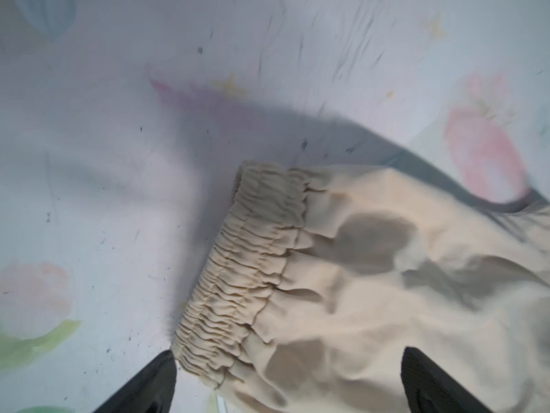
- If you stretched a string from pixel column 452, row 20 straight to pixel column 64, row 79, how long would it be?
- 31.6 centimetres
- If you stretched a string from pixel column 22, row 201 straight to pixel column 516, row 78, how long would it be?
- 45.3 centimetres
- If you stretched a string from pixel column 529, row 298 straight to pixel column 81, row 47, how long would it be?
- 47.3 centimetres
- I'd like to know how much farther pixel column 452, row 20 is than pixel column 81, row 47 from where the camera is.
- 7.6 centimetres
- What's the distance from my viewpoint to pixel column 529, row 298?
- 25.5 centimetres
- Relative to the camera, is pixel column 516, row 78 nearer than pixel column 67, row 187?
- no
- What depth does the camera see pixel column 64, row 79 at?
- 14.6 centimetres
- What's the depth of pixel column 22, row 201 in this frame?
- 14.3 centimetres
